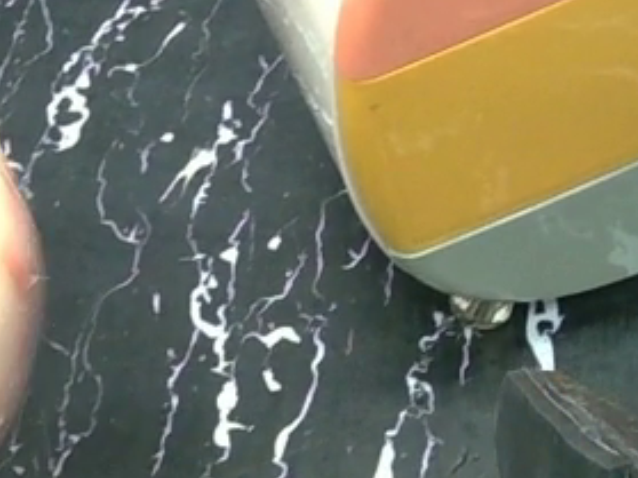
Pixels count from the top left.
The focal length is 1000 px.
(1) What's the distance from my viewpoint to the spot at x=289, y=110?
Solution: 19.1 inches
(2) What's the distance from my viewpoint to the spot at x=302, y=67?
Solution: 11.6 inches
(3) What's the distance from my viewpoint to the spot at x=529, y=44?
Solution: 10.2 inches
